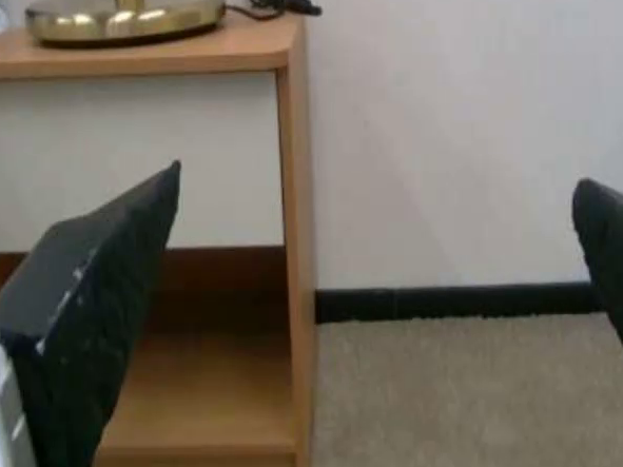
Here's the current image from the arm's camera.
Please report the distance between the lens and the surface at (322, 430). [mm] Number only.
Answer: 788
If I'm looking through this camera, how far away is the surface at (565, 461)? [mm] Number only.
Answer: 717
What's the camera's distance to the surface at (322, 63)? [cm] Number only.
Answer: 84.4
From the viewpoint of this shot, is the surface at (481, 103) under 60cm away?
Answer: No.
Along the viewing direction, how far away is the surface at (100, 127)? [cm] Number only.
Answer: 54.3
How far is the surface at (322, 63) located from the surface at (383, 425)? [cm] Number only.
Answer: 44.1
